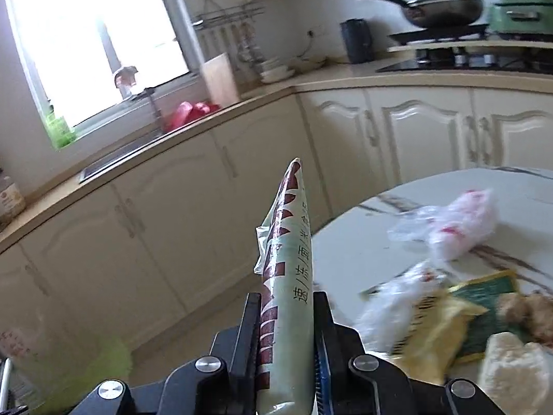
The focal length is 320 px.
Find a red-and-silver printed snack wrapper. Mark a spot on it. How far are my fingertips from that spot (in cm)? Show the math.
Where the fingertips would meet: at (285, 310), depth ~ 12.9 cm
Red-and-silver printed snack wrapper: at (284, 381), depth ~ 7.9 cm
Ahead = object depth - fingertip depth = 7.9 - 12.9 = -5.0 cm
Right of the fingertips ~ -0.1 cm
Down from the fingertips ~ 0.7 cm
Distance = sqrt(ahead**2 + right**2 + down**2) = sqrt((-5.0)**2 + (-0.1)**2 + 0.7**2) = 5.0 cm
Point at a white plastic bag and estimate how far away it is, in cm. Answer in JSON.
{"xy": [451, 229], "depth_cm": 32.1}
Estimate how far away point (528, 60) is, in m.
0.691
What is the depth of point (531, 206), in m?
0.345
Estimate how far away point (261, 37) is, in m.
1.831
